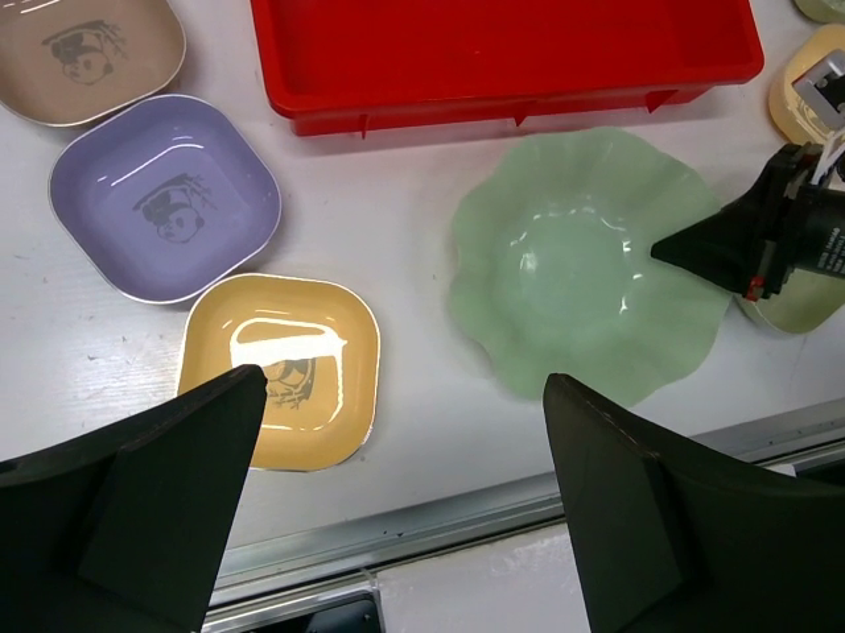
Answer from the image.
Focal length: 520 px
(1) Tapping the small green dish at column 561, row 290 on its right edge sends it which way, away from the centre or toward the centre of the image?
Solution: toward the centre
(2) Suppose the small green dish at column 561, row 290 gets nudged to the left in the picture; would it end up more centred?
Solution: yes
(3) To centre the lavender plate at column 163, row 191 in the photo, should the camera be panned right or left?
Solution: left
